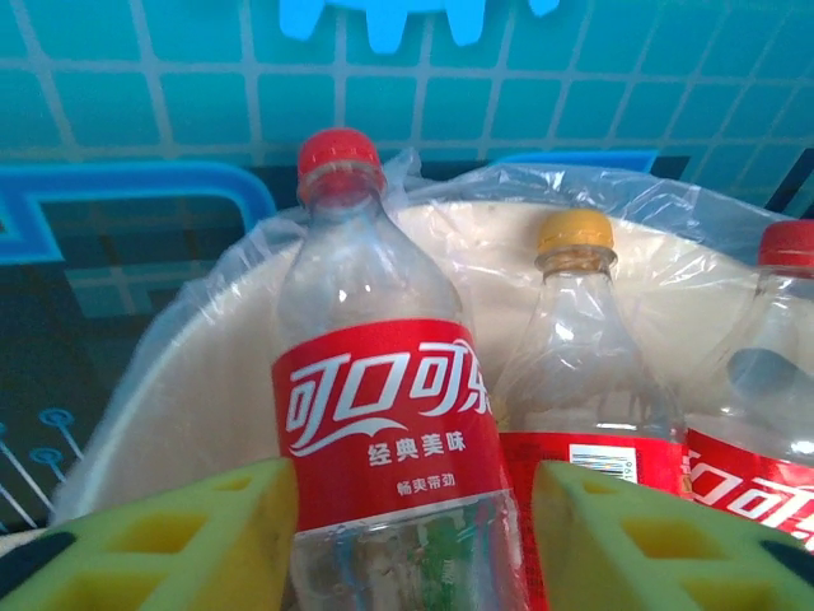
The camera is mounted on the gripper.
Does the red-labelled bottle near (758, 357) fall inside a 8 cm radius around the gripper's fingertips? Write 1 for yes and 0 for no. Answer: 0
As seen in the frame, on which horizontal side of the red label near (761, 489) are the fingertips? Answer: left
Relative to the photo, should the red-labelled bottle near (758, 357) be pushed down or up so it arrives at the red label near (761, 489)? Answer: down
